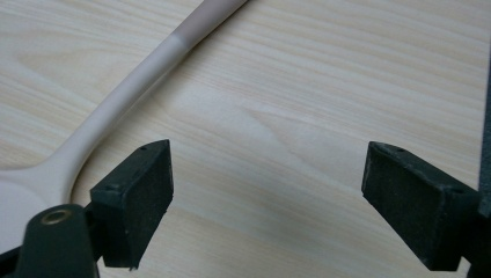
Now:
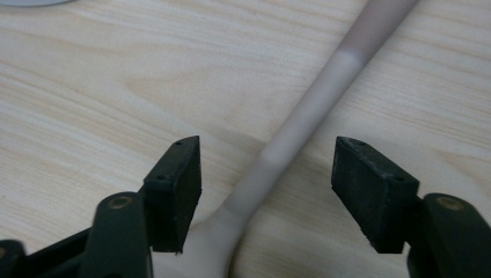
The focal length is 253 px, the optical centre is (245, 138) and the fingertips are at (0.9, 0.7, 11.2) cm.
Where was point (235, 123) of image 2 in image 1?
[102, 88]
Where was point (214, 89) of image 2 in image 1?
[90, 65]
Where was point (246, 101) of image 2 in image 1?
[112, 73]
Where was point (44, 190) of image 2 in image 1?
out of view
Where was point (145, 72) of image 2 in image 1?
[35, 50]
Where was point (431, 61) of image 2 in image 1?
[248, 51]
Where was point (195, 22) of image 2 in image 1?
[82, 18]
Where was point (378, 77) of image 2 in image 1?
[210, 59]
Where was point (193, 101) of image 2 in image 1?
[72, 72]
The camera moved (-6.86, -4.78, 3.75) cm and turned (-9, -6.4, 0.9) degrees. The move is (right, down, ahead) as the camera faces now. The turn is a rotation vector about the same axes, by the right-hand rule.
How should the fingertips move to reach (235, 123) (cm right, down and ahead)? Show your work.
Same point in image 1: (102, 88)
Lens distortion: small
Without the rotation = (102, 88) rotated by (9, 6.4, -0.9) degrees = (131, 51)
Disparity in x = 131 - 235 = -104 px
Pixels from centre = 131 - 245 = -114 px
Depth = (focal length * move right - pixels from centre * move ahead) / disparity = (253 * (-6.86) - (-114) * 3.75) / (-104) = (-1735.58 - (-427.5)) / (-104) = -1308.08 / (-104) = 12.6 cm
Right of the camera = (x - centre x) * depth / focal length = (235 - 245) * 12.6 / 253 = -0.5 cm
Down from the camera = (y - centre y) * depth / focal length = (123 - 138) * 12.6 / 253 = -0.7 cm
Offset = (right, down, depth) - fingertips = (-0.5, -0.7, 12.6) - (0.9, 0.7, 11.2) = (-1.4, -1.4, 1.4) cm
Between the fingers? no
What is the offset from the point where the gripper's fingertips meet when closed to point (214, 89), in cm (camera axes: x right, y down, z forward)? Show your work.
Same point in image 1: (90, 65)
Lens distortion: small
Without the rotation = (90, 65) rotated by (9, 6.4, -0.9) degrees = (118, 28)
Disparity in x = 118 - 214 = -96 px
Pixels from centre = 118 - 245 = -127 px
Depth = (focal length * move right - pixels from centre * move ahead) / disparity = (253 * (-6.86) - (-127) * 3.75) / (-96) = (-1735.58 - (-476.25)) / (-96) = -1259.33 / (-96) = 13.1 cm
Right of the camera = (x - centre x) * depth / focal length = (214 - 245) * 13.1 / 253 = -1.6 cm
Down from the camera = (y - centre y) * depth / focal length = (89 - 138) * 13.1 / 253 = -2.5 cm
Offset = (right, down, depth) - fingertips = (-1.6, -2.5, 13.1) - (0.9, 0.7, 11.2) = (-2.5, -3.2, 1.9) cm
Between the fingers? no
